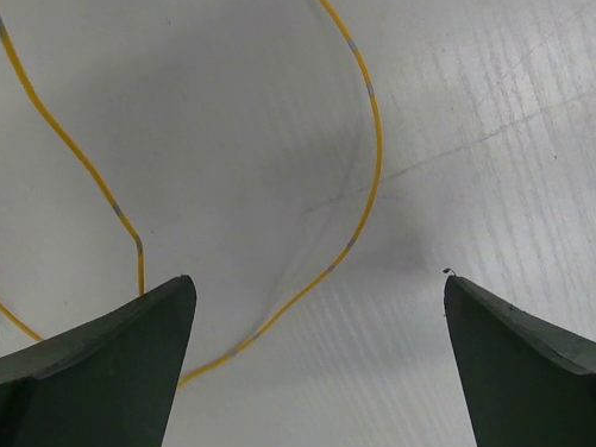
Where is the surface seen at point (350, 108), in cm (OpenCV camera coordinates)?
(1.7, -3.7, 14.9)

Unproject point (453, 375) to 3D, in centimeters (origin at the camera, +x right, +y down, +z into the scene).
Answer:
(6.1, 5.9, 17.7)

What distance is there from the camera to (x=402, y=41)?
14.1cm

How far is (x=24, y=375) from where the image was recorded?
7.5 cm

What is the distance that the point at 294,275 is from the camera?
0.171 metres

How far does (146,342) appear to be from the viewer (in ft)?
0.369

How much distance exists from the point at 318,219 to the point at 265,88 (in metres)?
0.047

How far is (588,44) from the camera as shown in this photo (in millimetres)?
135

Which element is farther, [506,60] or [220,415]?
[220,415]

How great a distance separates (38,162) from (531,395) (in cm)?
16.8

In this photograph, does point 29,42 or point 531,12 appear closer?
point 531,12

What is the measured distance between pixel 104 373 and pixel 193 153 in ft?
0.285

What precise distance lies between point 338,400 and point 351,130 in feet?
0.353

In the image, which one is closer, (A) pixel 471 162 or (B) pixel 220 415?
(A) pixel 471 162

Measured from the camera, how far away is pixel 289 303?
0.175 meters

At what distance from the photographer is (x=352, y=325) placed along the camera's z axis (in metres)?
0.175

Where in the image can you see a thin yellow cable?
(378, 126)

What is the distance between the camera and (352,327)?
175 mm
